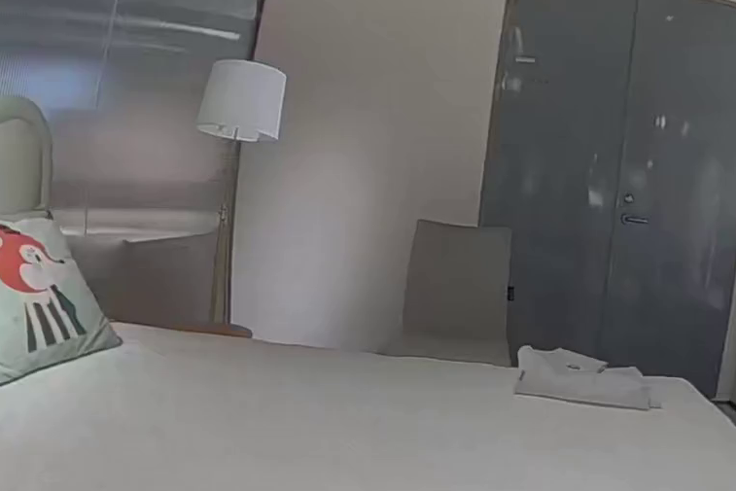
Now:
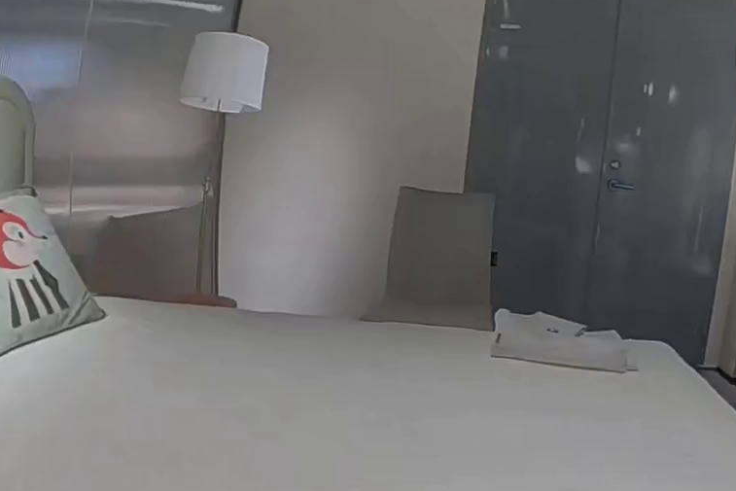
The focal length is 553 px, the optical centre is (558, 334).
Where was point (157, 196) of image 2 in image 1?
[172, 222]
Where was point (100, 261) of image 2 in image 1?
[115, 284]
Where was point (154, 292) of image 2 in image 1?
[167, 318]
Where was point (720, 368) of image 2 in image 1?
[733, 402]
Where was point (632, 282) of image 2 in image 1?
[645, 316]
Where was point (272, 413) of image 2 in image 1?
[298, 448]
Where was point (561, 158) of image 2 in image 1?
[574, 192]
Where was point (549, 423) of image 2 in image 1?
[577, 461]
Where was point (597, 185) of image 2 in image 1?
[610, 218]
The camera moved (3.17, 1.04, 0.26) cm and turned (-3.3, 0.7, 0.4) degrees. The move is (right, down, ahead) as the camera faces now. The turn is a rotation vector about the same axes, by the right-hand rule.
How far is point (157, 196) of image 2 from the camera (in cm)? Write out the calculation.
Same point in image 1: (172, 222)
Lens distortion: too large to triangulate
Depth: about 201.8 cm
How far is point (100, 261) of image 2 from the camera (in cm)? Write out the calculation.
Same point in image 1: (115, 284)
Lens distortion: too large to triangulate
Depth: about 167.8 cm
